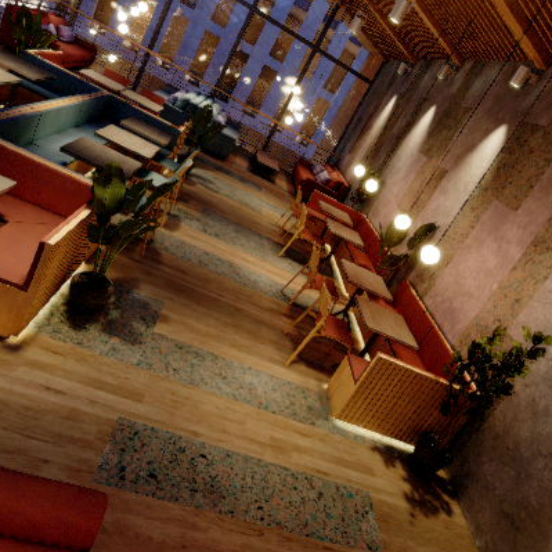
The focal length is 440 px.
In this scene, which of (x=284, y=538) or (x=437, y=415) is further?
(x=437, y=415)

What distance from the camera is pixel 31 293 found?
3.13m

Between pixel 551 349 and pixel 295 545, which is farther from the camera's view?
pixel 551 349

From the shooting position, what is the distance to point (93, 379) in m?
3.32

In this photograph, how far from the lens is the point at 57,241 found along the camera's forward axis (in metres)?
3.03

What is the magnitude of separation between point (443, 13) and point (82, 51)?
818 centimetres

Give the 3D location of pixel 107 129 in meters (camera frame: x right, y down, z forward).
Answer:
(-2.02, -1.81, 5.56)

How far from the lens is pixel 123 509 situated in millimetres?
2658

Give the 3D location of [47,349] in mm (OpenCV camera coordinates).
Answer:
(-1568, 494, 3362)

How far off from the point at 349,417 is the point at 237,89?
92.0 feet

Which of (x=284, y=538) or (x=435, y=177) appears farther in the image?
(x=435, y=177)

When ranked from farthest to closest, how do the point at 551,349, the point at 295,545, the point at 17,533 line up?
the point at 551,349 → the point at 295,545 → the point at 17,533

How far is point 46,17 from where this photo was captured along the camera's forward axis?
978 centimetres

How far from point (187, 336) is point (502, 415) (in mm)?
2921

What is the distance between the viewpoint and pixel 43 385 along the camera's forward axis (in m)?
3.10

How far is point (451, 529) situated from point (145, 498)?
250cm

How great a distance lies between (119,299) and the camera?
165 inches

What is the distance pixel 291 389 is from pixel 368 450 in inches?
34.6

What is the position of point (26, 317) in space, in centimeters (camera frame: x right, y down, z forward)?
(-167, 26, 327)

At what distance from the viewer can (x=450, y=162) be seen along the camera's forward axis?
6488 mm

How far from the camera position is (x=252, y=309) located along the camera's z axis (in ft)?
17.0

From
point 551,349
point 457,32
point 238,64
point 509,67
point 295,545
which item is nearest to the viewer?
point 295,545

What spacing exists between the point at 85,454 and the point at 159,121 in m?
5.61
